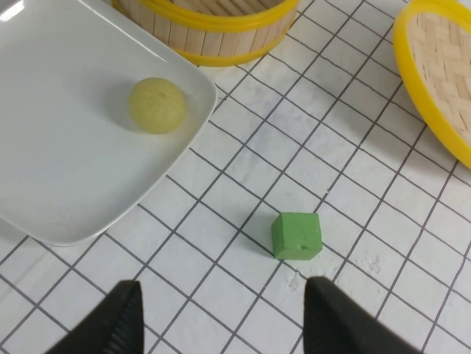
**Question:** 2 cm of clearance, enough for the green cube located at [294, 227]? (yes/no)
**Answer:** No.

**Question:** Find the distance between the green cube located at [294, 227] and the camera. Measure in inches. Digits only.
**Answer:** 15.9

